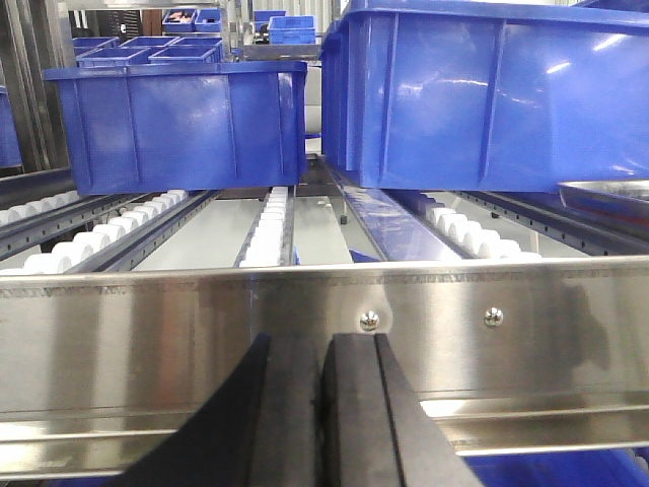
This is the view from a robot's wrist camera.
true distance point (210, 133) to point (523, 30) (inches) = 16.2
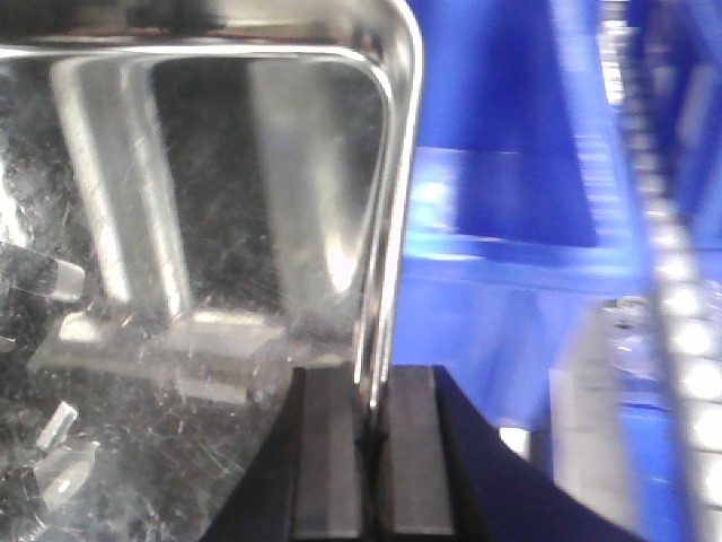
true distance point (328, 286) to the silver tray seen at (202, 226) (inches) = 2.3
